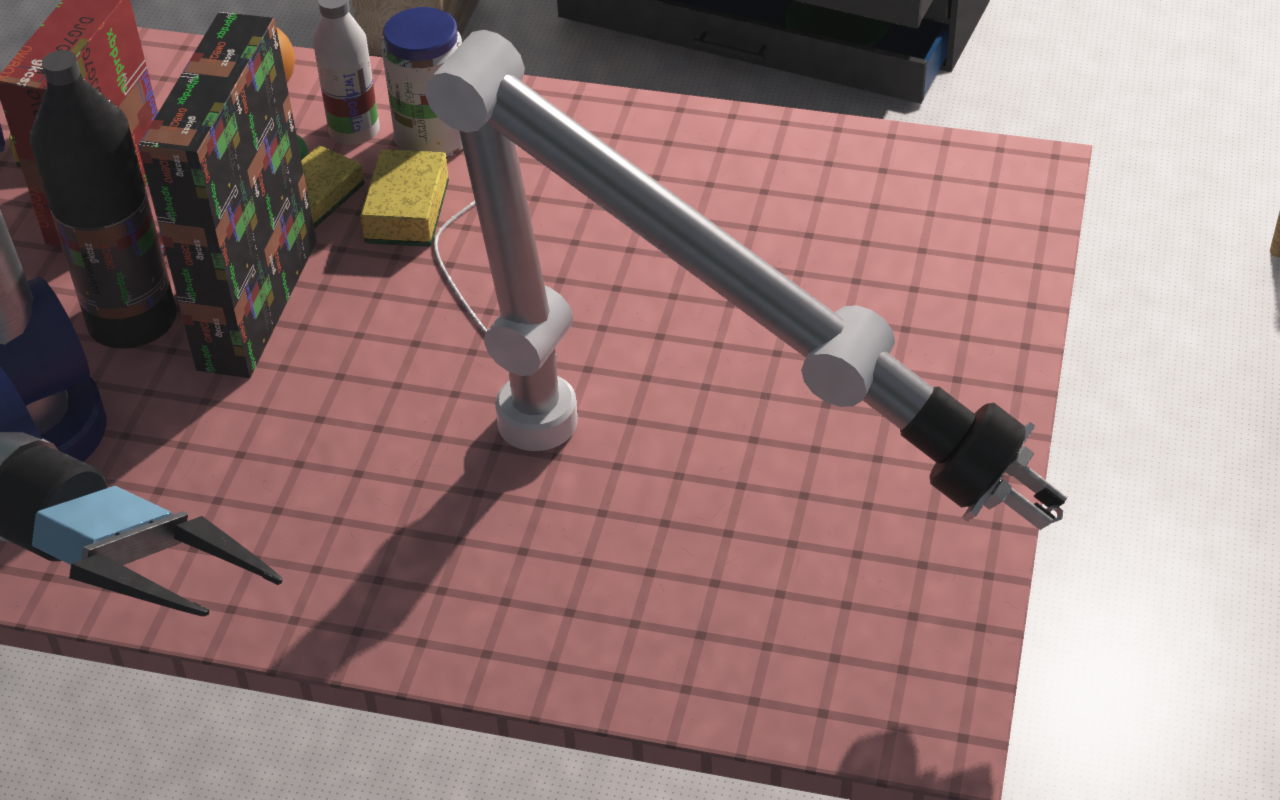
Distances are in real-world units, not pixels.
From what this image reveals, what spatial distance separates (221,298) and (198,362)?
0.10 meters

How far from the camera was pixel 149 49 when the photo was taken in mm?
2367

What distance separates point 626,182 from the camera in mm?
1668

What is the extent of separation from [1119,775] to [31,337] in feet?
4.92

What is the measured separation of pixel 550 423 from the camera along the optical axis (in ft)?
6.24

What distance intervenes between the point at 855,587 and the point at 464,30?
2.21 m

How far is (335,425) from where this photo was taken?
1956 millimetres

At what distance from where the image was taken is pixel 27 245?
84.37 inches

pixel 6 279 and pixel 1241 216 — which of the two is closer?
pixel 6 279

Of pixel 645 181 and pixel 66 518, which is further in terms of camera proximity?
pixel 645 181

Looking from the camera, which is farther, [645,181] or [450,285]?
[450,285]

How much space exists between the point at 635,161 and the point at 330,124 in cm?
32.6

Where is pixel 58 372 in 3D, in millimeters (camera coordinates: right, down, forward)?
(-514, -24, 1863)

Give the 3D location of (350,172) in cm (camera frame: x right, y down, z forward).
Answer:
(-29.7, -23.3, 216.4)

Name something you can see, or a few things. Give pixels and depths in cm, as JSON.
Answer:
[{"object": "box", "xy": [230, 192], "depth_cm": 188.7}, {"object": "jar", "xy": [409, 71], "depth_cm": 212.8}]

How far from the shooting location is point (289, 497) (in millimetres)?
1896

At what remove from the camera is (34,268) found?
2.12 meters

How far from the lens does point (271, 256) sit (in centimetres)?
201.1
